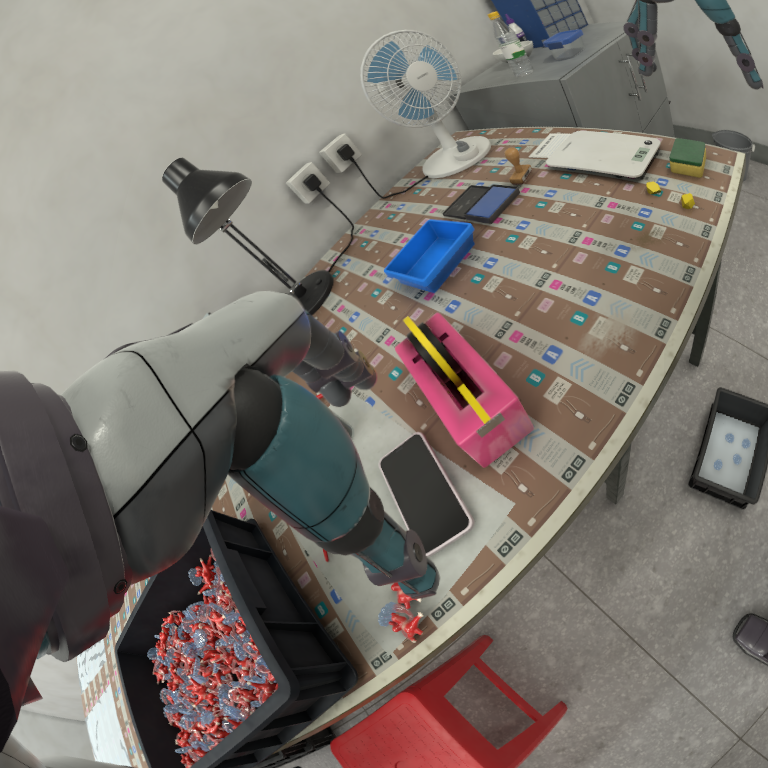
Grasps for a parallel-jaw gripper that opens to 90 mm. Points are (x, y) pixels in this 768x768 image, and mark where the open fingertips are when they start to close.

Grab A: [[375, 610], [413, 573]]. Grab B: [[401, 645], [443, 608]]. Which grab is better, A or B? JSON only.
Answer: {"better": "B", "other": "misses"}

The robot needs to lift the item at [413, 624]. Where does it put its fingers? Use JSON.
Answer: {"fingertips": [[405, 603], [418, 645]]}

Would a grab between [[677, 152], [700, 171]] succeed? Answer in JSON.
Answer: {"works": false, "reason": "too_narrow"}

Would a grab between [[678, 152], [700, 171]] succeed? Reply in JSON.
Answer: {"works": false, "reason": "too_narrow"}

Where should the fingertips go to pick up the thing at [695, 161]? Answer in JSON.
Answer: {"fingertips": [[668, 162], [708, 168]]}

